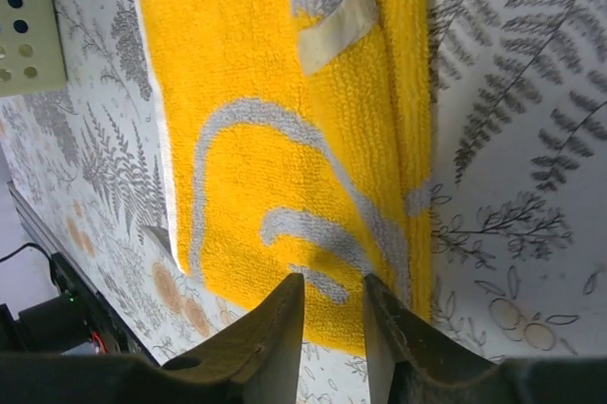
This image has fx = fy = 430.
In the left-right direction, how far is the yellow towel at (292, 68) from the fingers? Use cm. Return JSON. Positive means right.
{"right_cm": -1.2}
How far ahead along the tool axis is the yellow towel from the TCP? Use cm. Return JSON.
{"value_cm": 3.9}
